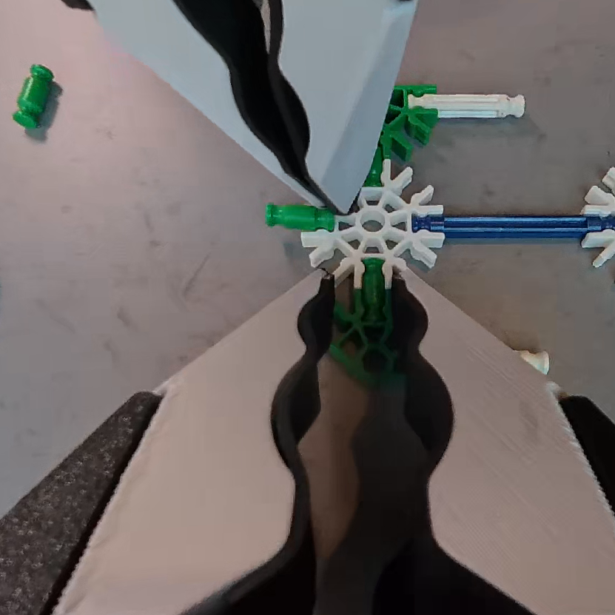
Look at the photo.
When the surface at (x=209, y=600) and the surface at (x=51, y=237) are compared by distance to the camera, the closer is the surface at (x=209, y=600).
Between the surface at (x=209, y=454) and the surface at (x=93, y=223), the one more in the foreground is the surface at (x=209, y=454).
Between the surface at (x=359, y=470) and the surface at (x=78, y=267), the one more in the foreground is the surface at (x=359, y=470).
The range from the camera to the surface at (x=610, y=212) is 154 mm.
